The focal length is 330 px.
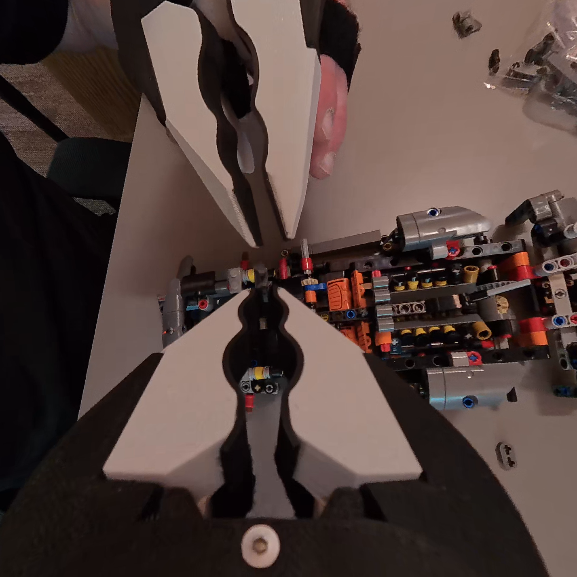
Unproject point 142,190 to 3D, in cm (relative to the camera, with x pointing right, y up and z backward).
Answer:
(-13.4, 8.6, -29.7)

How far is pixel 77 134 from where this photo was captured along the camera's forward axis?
1.353 meters

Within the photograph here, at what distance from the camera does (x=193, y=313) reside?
0.760ft

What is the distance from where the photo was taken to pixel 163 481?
0.187ft

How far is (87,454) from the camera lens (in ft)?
0.197

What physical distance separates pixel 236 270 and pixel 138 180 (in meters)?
0.164

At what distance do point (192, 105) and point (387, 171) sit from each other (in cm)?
17.4

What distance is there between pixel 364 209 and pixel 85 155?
1.535 ft

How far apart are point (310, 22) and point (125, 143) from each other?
18.52 inches

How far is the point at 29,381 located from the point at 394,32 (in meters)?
0.416

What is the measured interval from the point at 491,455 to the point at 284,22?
250mm

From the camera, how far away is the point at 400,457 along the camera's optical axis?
0.214 ft

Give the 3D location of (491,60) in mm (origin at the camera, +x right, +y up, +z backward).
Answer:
(147, 165, -273)

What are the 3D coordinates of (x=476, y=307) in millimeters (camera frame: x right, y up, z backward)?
(113, -14, -208)

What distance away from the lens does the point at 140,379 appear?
80mm

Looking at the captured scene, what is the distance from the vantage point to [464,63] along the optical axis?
28.1 cm

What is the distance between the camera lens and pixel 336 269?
0.785ft

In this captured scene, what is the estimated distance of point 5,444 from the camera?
24.1 cm
